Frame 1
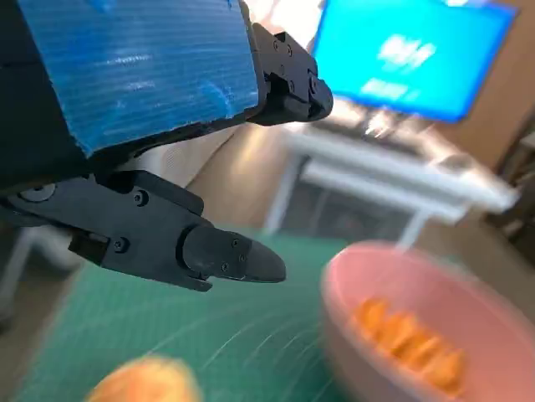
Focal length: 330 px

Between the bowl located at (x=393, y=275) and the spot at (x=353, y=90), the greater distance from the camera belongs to the spot at (x=353, y=90).
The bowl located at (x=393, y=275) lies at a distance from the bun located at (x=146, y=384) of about 0.265 m.
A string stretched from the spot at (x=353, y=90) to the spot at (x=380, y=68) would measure 0.083 m.
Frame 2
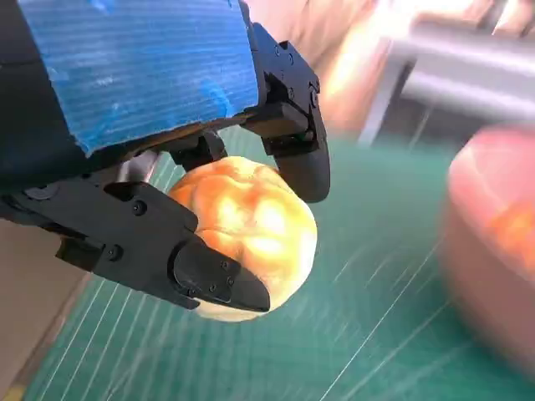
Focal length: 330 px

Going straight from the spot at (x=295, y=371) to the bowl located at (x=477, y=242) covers 0.126 m.
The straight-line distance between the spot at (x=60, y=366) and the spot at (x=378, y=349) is 0.189 m.
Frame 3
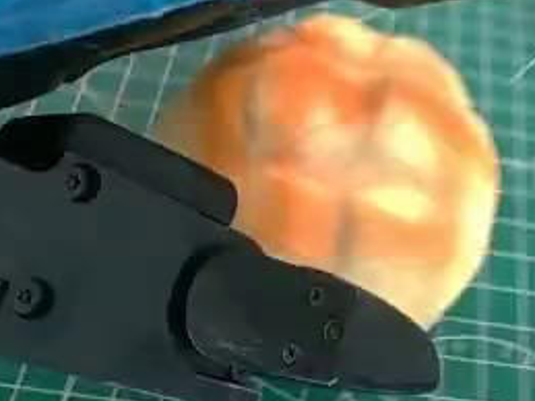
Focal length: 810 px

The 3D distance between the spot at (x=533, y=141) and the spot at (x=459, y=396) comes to 0.076 m.
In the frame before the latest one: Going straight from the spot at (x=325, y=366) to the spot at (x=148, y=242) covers 0.163 m.
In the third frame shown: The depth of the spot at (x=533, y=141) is 0.210 m.
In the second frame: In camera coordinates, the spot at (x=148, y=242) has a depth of 0.082 m.
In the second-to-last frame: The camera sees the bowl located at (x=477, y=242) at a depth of 0.173 m.
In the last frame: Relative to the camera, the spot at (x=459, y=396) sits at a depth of 0.171 m.
